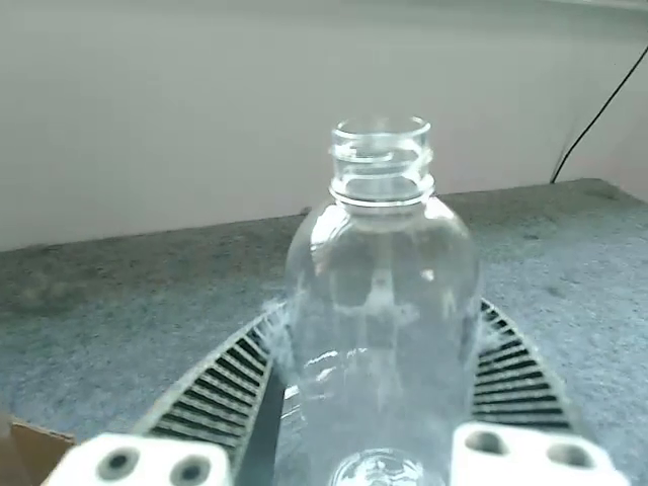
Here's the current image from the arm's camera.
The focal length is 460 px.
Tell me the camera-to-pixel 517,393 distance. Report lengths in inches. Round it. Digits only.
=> 4
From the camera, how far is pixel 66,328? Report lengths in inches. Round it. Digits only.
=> 13
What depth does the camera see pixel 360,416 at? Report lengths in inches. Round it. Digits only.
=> 4
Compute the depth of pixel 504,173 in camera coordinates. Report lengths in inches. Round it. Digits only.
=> 24
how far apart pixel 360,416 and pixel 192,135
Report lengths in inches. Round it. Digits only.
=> 15
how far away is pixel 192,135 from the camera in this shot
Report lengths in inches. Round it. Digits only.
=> 17
